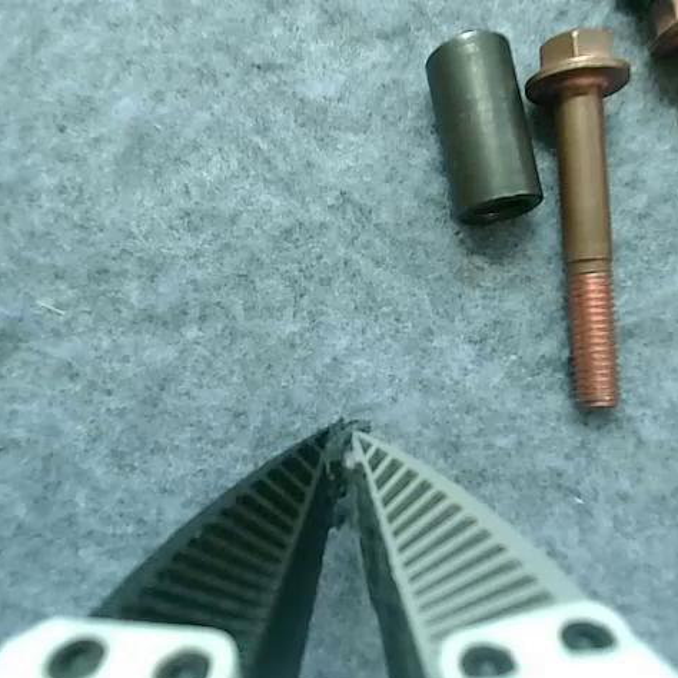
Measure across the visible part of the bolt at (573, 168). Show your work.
Real size ≈ 5.9 cm
Edge pixels: (569, 333), (578, 28)
Apparent size = √((578 − 569)² + (333 − 28)²) = 305 px
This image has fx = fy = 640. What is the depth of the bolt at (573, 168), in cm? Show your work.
Depth = focal length × real size ÷ apparent size = 640 × 5.9 ÷ 305 = 12.4 cm
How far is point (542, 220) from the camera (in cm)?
13.7
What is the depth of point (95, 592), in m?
0.13
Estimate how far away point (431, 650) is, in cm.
7.5
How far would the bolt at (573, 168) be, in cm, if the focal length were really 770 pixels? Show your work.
Depth = focal length × real size ÷ apparent size = 770 × 5.9 ÷ 305 = 14.9 cm
